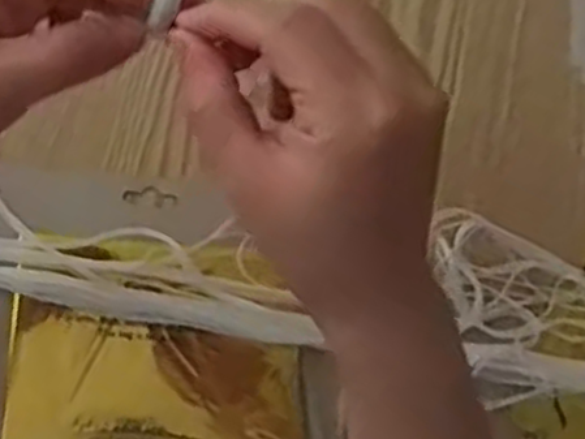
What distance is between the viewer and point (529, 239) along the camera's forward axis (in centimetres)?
51.4

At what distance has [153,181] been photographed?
18.97 inches

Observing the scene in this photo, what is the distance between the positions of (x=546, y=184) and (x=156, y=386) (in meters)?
0.23

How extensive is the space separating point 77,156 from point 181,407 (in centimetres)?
13.9

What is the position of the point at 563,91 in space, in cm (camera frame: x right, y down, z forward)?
(13.6, -6.6, 54.2)

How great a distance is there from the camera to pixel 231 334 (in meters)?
0.46

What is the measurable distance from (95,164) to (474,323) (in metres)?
0.20

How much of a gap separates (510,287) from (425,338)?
0.547ft

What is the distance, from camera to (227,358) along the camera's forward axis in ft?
1.49

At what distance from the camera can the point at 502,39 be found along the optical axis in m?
0.55

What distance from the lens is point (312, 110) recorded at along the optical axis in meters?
0.27

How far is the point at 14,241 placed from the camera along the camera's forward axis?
45.1 cm

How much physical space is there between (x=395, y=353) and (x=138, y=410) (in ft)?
0.51

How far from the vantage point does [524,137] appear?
531 millimetres

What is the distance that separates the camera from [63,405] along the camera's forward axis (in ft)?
1.43

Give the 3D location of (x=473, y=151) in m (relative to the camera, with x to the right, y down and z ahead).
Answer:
(0.090, -0.035, 0.525)

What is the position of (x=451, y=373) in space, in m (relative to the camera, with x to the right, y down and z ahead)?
(0.053, 0.054, 0.347)
